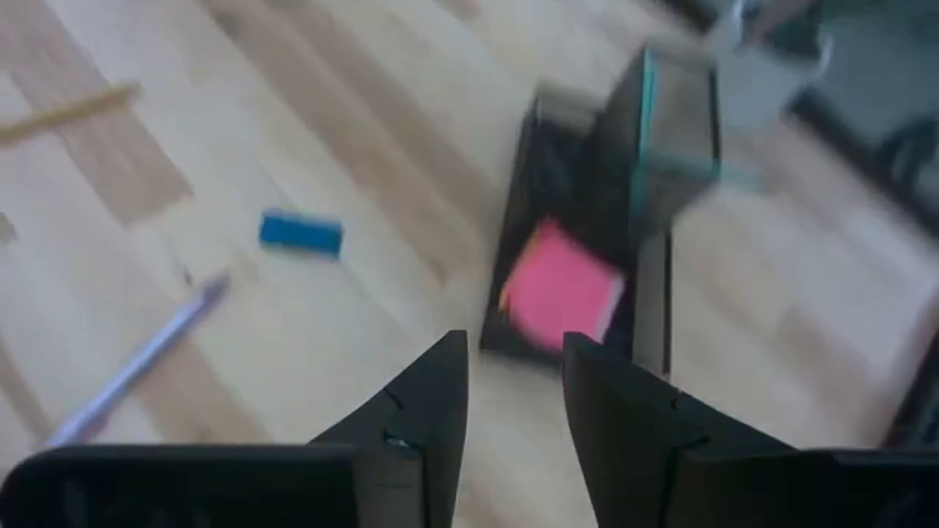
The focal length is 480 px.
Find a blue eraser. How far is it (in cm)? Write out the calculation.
Pixel: (295, 232)
Edge pixels: (261, 225), (341, 239)
Span in the image = sqrt((341 - 261)**2 + (239 - 225)**2) = 81 px
Real span ~ 5.0 cm
Depth = focal length * real span / span in the image = 480 * 5.0 / 81 = 29.6 cm
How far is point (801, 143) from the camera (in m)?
0.46
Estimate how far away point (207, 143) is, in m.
0.32
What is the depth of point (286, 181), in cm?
32.4
